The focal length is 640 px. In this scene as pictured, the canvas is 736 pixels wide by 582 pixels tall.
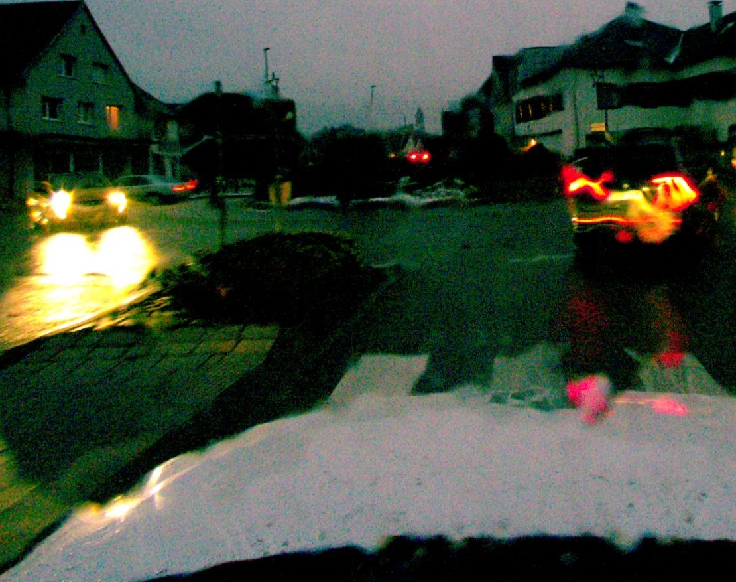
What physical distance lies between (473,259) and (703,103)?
34.7 m

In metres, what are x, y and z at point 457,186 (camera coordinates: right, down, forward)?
(2.71, -2.98, 19.17)

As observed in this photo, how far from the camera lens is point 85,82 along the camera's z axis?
45.3 m

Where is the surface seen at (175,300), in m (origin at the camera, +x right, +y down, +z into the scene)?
(-1.78, 0.03, 7.20)

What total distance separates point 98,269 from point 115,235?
4.80 meters

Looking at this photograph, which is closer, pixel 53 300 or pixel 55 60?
pixel 53 300

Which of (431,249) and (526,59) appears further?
(526,59)

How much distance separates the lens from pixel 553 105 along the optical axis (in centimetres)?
4378

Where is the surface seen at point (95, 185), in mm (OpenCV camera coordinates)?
(-6673, -2812, 18598)

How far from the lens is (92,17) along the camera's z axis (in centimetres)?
4490

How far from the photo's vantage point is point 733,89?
3284 cm

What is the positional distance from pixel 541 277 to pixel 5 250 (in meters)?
11.1

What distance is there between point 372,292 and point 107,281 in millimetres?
3972

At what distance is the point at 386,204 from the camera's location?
57.0ft

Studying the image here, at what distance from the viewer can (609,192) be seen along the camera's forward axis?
319 inches

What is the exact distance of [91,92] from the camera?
45848 millimetres

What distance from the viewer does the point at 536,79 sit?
43.8m

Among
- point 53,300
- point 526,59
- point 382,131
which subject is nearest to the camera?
point 53,300

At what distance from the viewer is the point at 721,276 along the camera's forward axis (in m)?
6.93

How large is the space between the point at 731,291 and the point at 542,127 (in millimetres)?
41560

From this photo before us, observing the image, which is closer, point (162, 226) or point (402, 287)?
point (402, 287)

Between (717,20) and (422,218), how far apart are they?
109 feet

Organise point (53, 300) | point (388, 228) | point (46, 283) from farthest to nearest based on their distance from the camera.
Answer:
point (388, 228), point (46, 283), point (53, 300)
